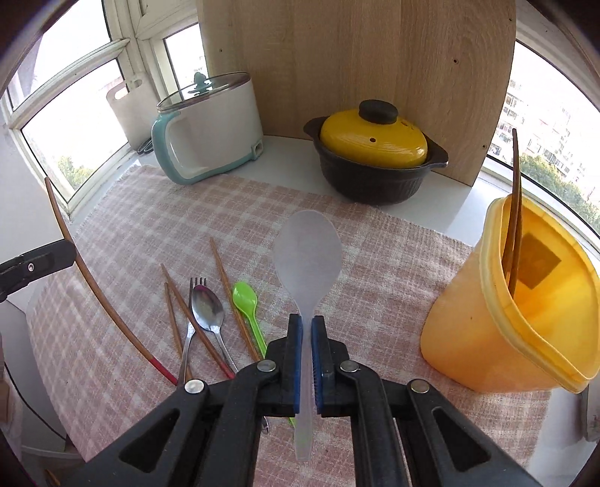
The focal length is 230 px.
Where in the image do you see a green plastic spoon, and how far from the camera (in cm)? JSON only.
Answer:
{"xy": [245, 301], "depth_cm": 23.0}

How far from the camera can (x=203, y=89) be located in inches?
10.34

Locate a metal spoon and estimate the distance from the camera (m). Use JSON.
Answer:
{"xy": [207, 309], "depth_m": 0.224}

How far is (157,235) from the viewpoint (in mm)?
301

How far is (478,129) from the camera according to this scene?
0.771ft

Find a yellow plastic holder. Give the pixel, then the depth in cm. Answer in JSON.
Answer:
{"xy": [488, 322], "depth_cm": 8.7}

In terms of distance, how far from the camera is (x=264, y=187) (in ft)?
1.08

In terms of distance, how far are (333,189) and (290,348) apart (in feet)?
0.89

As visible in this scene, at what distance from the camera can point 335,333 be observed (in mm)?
212

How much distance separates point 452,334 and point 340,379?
0.350 feet

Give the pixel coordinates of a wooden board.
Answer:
(356, 56)

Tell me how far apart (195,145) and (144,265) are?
0.643ft

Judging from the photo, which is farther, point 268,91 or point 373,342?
point 268,91

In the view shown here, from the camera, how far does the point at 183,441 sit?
4.1 centimetres

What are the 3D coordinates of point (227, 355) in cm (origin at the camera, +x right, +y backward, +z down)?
(-7.3, -20.4, 9.2)

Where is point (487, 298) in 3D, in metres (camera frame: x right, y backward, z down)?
(0.089, -0.083, 0.018)

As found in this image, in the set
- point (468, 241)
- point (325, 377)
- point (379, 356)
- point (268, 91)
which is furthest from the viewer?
point (268, 91)

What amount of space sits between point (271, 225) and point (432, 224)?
8.42 inches

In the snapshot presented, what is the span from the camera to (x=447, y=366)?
0.15 meters

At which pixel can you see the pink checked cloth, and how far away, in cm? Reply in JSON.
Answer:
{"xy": [375, 262], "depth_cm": 24.7}

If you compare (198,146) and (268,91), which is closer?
(198,146)

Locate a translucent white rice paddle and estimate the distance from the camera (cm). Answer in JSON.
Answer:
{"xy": [307, 258], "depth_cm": 12.5}

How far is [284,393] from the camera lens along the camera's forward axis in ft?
0.23
